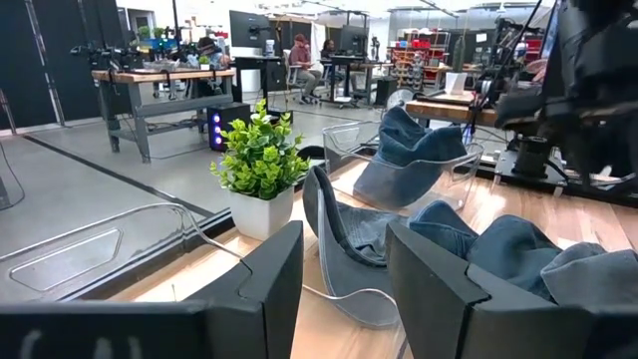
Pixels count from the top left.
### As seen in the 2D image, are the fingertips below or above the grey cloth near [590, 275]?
Above.

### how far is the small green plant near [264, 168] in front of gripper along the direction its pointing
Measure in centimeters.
27.7

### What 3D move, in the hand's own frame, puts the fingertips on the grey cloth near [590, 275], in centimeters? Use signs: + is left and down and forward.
-19.3, 9.3, 10.7

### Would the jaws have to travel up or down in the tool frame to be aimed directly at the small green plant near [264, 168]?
down

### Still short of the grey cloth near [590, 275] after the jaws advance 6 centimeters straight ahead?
Yes.

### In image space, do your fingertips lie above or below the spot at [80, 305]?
Above.

